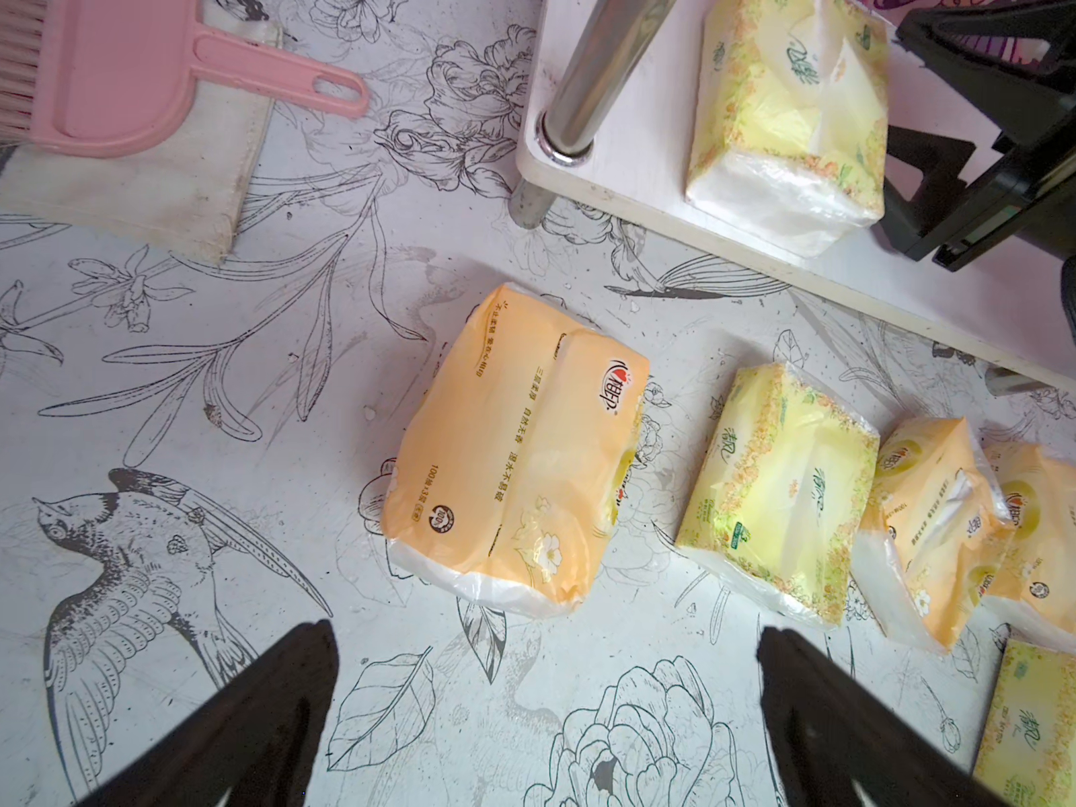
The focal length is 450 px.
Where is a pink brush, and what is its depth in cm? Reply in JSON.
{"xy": [74, 77], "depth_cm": 20.2}
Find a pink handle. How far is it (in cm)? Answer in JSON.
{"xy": [257, 68], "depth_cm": 23.3}
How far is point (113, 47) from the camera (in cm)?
20.8
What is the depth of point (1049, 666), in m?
0.33
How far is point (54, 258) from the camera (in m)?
0.20
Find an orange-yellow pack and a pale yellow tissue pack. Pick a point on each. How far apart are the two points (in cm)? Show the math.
Orange-yellow pack: pixel (930, 545), depth ≈ 30.2 cm
Pale yellow tissue pack: pixel (518, 449), depth ≈ 20.7 cm
Gap in the image plane ≈ 27.8 cm
Depth gap = 30.2 - 20.7 = 9.5 cm
Straight-line distance = sqrt(gap in the image plane^2 + depth gap^2) = sqrt(27.8^2 + 9.5^2) = 29.4 cm
